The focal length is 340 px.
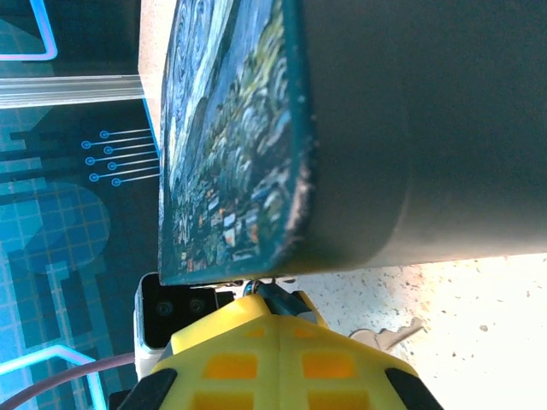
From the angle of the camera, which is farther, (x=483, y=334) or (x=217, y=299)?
(x=217, y=299)

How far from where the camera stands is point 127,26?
23.98 inches

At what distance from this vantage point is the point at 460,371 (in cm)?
14.5

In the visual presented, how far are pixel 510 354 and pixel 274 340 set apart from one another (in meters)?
0.104

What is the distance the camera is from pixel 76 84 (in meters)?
0.691

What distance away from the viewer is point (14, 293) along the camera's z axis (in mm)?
588

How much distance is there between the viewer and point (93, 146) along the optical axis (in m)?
0.701

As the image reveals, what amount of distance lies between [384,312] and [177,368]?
14.3 centimetres

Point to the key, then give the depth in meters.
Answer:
(389, 336), 0.181 meters

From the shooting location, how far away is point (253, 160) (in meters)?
0.049

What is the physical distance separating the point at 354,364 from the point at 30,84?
82.2 centimetres

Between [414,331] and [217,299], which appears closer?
[414,331]

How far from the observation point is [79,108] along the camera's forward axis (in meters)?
0.708

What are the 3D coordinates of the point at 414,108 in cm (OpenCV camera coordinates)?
(1.8, -1.3, 4.3)

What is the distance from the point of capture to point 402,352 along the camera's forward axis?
0.574ft

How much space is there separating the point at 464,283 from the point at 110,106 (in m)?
0.787

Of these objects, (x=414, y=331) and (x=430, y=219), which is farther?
(x=414, y=331)

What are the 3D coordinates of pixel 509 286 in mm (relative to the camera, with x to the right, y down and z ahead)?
(84, 28, 119)
